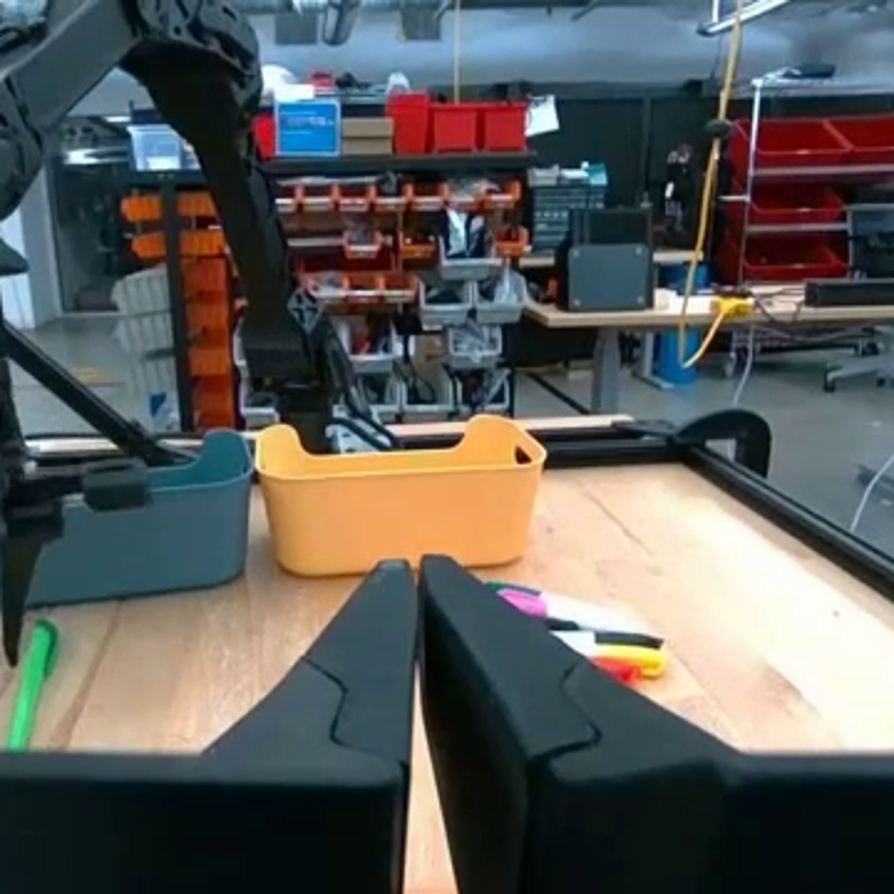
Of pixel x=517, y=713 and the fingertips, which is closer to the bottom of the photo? pixel x=517, y=713
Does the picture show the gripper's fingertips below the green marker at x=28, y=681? no
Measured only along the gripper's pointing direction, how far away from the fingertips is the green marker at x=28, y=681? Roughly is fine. 27 centimeters
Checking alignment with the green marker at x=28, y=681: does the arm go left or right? left
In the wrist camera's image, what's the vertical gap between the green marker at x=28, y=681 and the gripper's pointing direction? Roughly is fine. down 22 centimeters
